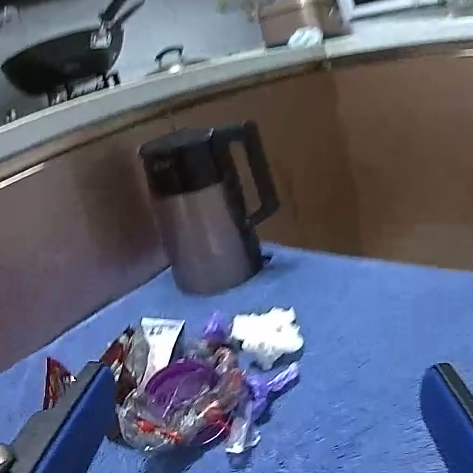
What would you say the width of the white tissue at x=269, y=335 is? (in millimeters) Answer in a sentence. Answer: Side to side, the width of the white tissue at x=269, y=335 is about 71 mm.
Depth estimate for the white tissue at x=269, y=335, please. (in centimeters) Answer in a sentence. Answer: The distance between the lens and the white tissue at x=269, y=335 is 47 cm.
